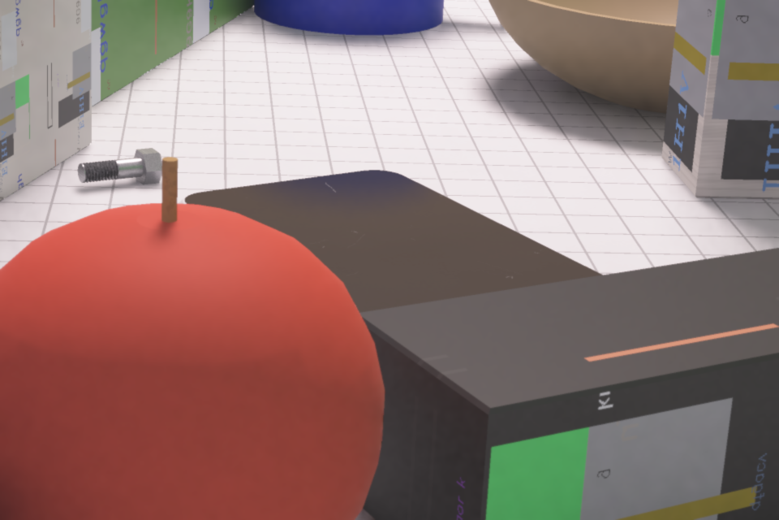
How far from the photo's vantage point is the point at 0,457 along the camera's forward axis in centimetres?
26.8

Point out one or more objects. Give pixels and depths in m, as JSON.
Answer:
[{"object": "bolt", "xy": [125, 168], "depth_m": 0.519}]

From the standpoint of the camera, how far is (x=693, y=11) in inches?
21.46

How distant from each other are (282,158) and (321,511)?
0.291 meters

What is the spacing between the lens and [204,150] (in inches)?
22.09

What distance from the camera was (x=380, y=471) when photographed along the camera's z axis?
329 mm

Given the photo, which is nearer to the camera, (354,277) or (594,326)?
(594,326)

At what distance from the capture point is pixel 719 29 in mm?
523

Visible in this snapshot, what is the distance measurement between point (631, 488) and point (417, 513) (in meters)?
0.038

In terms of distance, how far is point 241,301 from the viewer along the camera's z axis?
0.886 feet

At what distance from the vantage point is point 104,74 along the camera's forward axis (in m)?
0.608

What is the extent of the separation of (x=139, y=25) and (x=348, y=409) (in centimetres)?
38.3

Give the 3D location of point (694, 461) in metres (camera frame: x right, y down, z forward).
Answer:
(0.055, 0.036, 0.321)

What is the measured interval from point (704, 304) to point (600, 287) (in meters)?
0.021

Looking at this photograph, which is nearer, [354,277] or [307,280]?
[307,280]

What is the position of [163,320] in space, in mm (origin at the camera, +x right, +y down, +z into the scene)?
(-34, 9, 265)

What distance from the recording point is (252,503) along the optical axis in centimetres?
26.7

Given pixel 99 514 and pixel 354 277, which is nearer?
pixel 99 514
